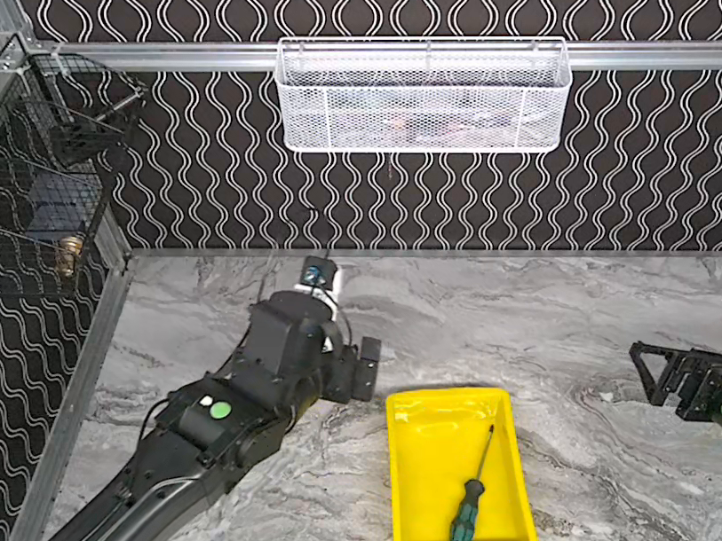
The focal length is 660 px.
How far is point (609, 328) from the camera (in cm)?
113.0
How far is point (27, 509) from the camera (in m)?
0.98
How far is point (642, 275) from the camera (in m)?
1.20
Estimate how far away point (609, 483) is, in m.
0.95
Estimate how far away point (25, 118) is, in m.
0.99
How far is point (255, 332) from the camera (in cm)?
55.1
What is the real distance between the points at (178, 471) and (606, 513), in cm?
64.1
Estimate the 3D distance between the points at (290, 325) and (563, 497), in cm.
56.0
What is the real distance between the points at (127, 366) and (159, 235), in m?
0.29
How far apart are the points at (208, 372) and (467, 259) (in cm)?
72.8
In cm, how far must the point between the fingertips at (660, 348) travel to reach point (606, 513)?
27.6
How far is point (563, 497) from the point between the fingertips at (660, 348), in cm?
27.7
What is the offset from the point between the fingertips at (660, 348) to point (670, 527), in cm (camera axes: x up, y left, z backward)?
-25.0, -6.5, -13.0
